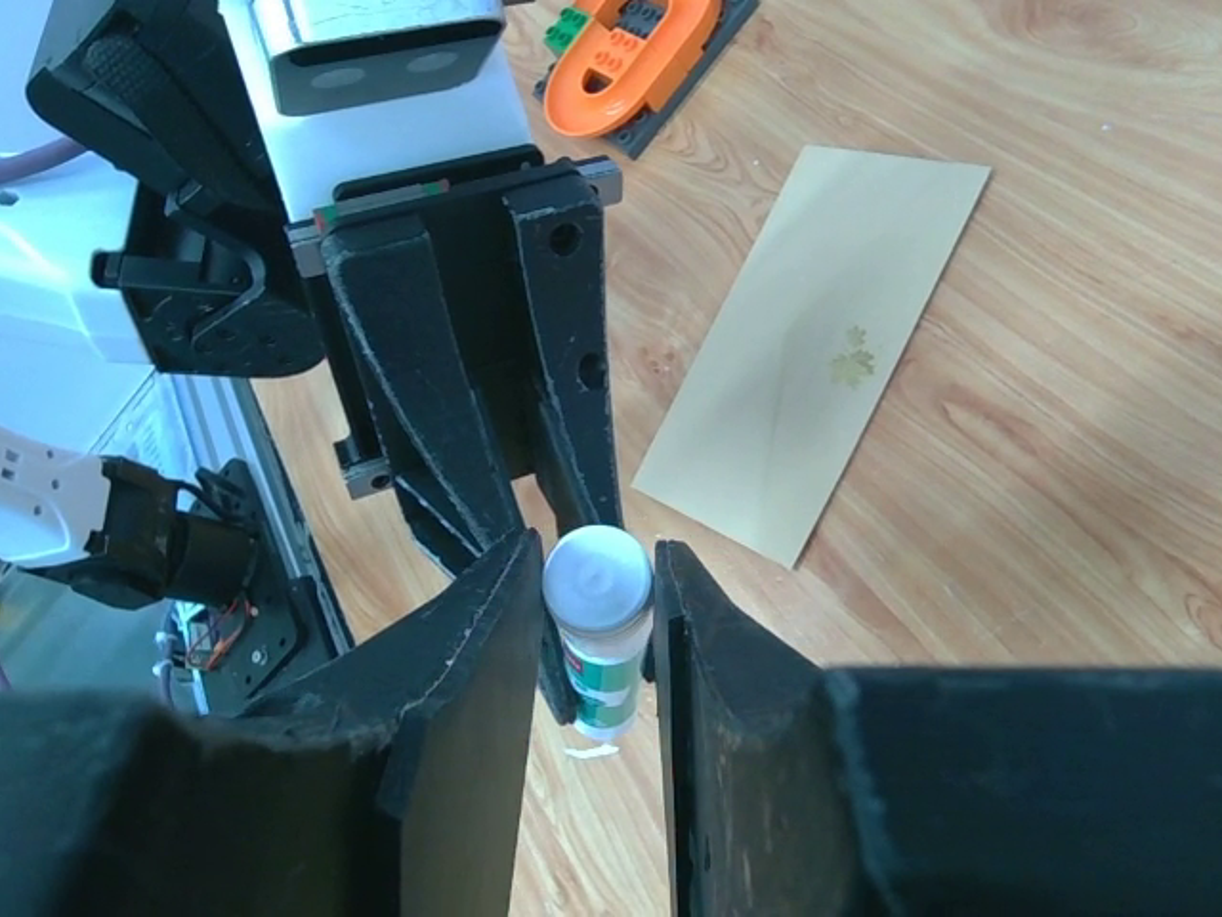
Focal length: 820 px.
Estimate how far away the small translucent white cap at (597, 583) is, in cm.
14.1
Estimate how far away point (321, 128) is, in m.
0.173
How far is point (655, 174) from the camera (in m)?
0.528
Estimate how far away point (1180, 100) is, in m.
0.365
